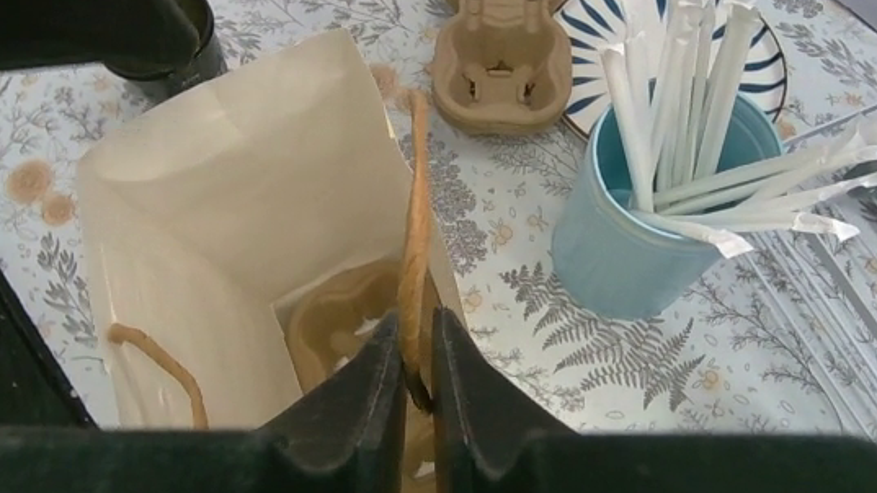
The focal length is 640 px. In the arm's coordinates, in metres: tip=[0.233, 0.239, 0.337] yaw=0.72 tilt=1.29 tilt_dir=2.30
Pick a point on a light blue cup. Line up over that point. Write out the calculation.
Light blue cup: pixel (623, 266)
Going straight down, the gripper lands at: (443, 455)
Error right in the picture ~ 0.111 m
Error up in the picture ~ 0.099 m
Picture right, in the arm's axes = (cos(yaw), sin(yaw)) = (cos(0.72), sin(0.72)) = (0.752, 0.659)
Picture up, in the arm's axes = (-sin(yaw), cos(yaw)) = (-0.659, 0.752)
Move = error right * picture right + error up * picture up = 0.111 * (0.752, 0.659) + 0.099 * (-0.659, 0.752) = (0.018, 0.148) m
Target = tip + move = (0.233, 0.239) + (0.018, 0.148) = (0.251, 0.387) m
Length of the move = sqrt(0.018**2 + 0.148**2) = 0.149 m
Already lined up (within 0.02 m)? 0.149 >= 0.02, so no
